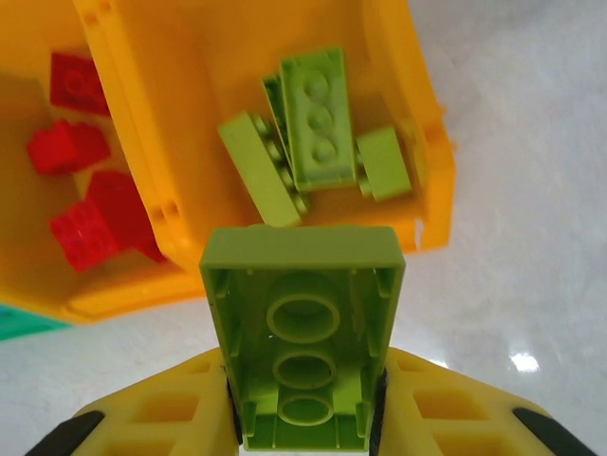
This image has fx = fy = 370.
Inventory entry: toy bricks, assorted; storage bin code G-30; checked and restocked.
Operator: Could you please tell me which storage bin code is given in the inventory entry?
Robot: G-30
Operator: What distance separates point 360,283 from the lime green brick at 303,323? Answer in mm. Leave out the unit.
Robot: 14
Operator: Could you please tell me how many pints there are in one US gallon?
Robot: Eight pints
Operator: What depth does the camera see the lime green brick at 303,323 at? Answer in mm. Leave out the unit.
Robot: 74
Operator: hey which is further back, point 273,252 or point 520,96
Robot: point 520,96
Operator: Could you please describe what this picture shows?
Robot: A gripper with yellow fingers holds a green toy brick near orange bins containing green and red bricks, on a pale, shiny surface.
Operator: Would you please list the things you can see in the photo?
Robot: I can see green and red toy bricks, orange bins, yellow gripper fingers and a pale grey surface.
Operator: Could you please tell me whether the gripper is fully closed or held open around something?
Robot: The gripper is held partly open, with its fingers around a green brick.
